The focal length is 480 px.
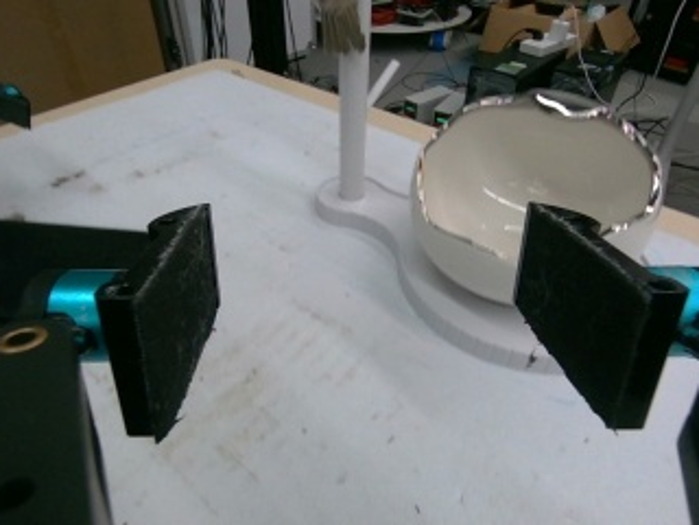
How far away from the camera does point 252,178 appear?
17.16 inches

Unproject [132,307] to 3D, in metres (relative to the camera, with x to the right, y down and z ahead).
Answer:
(-0.032, 0.007, 0.069)

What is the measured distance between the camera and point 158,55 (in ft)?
5.994

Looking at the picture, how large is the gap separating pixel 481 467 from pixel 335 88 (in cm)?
229.0

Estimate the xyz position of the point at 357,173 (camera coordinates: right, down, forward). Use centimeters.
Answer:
(0.6, -6.9, 37.1)

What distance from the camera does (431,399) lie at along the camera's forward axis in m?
0.259

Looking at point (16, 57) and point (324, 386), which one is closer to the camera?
point (324, 386)

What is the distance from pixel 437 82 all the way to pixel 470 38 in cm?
79.6

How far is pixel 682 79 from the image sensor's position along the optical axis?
213.1 cm

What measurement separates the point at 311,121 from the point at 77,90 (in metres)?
1.562

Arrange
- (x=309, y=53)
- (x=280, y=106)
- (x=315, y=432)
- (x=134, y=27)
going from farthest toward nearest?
1. (x=309, y=53)
2. (x=134, y=27)
3. (x=280, y=106)
4. (x=315, y=432)

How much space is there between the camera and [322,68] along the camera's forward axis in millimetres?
2527

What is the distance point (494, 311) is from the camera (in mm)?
289

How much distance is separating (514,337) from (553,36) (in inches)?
65.58

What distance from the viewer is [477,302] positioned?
0.295m

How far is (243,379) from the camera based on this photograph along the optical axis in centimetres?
26.8

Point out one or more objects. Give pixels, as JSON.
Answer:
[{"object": "bowl", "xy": [523, 197]}]

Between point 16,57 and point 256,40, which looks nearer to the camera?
point 256,40
